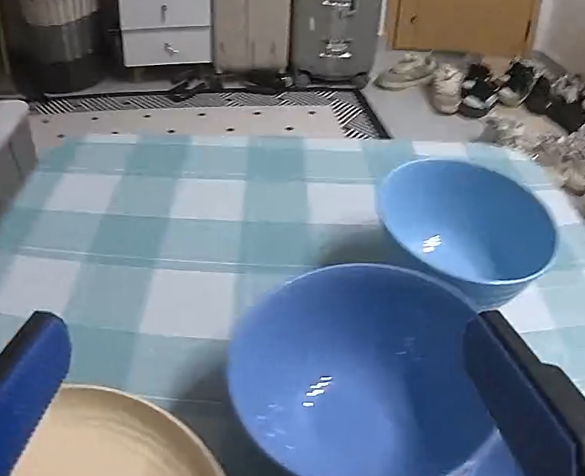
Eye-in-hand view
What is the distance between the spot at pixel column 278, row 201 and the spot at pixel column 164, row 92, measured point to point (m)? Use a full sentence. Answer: The real-world distance between the spot at pixel column 278, row 201 and the spot at pixel column 164, row 92 is approximately 1.37m.
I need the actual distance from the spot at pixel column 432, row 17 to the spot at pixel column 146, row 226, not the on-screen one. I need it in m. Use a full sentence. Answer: Measured in 3D, the distance from the spot at pixel column 432, row 17 to the spot at pixel column 146, row 226 is 2.18m.
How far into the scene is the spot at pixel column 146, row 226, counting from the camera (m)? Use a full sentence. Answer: Measured from the camera, the spot at pixel column 146, row 226 is 0.46m away.
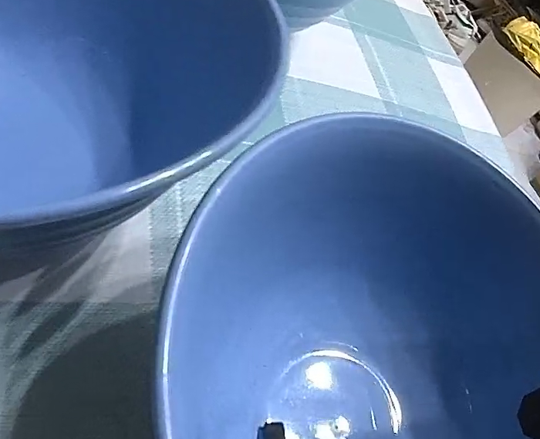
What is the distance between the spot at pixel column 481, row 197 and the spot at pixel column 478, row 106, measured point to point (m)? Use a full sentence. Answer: The real-world distance between the spot at pixel column 481, row 197 and the spot at pixel column 478, row 106 is approximately 0.26m.
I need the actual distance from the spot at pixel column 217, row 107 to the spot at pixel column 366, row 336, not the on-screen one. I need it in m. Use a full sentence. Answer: Measured in 3D, the distance from the spot at pixel column 217, row 107 to the spot at pixel column 366, row 336 is 0.10m.
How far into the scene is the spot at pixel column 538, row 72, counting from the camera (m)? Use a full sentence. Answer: Measured from the camera, the spot at pixel column 538, row 72 is 0.97m away.
